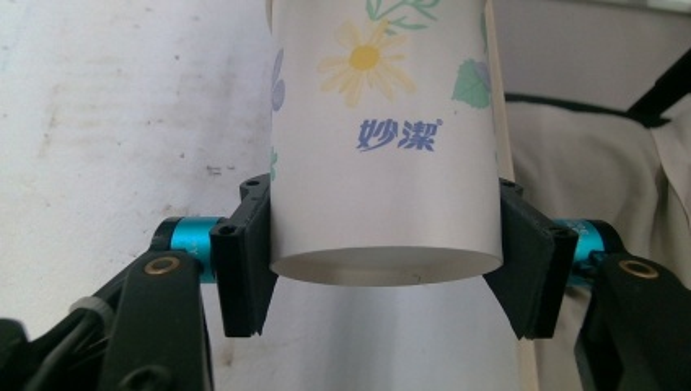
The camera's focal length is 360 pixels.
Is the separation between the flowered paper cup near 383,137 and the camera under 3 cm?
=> No
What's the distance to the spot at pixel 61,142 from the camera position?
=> 20.1 cm
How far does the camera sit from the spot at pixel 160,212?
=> 19.0 cm
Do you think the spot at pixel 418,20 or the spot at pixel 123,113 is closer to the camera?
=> The spot at pixel 418,20
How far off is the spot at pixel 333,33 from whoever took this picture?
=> 6.8 cm
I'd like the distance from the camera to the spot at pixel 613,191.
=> 35.1 cm
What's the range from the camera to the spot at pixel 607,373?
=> 6.2 cm
